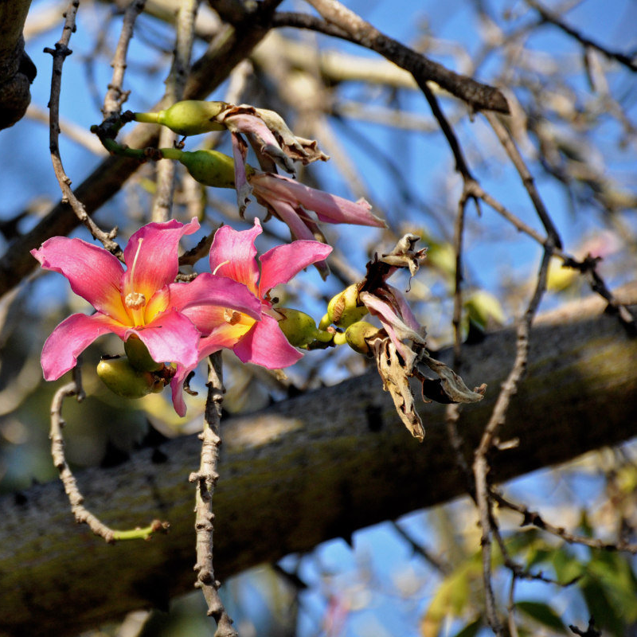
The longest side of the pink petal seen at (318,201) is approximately 79 millimeters.
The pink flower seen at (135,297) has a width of 109 millimeters.
